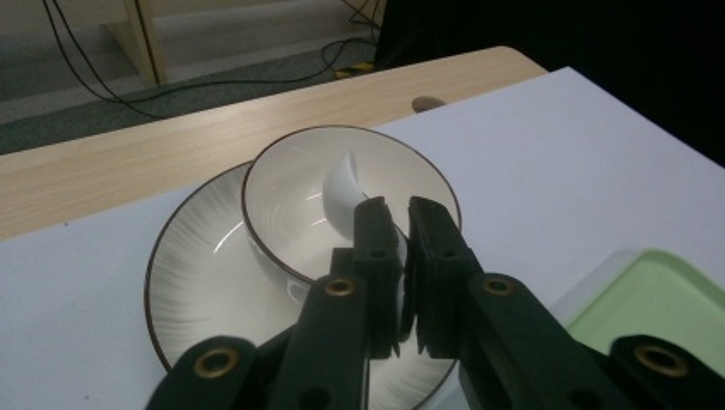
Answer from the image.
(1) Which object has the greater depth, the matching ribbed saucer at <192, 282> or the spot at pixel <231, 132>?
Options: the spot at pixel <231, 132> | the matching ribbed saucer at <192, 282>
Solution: the spot at pixel <231, 132>
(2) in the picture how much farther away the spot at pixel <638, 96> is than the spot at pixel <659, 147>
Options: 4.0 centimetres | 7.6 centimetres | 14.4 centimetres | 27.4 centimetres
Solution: 27.4 centimetres
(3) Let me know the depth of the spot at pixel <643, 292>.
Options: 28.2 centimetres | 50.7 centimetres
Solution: 28.2 centimetres
